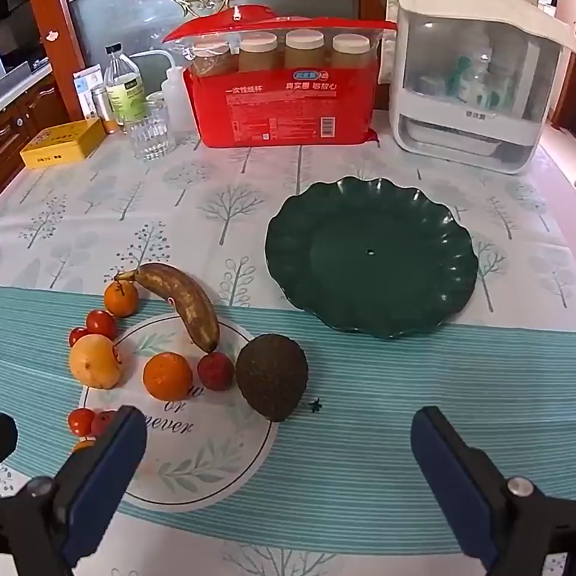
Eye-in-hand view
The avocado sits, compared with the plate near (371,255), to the left in the photo.
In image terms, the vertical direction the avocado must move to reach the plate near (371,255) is up.
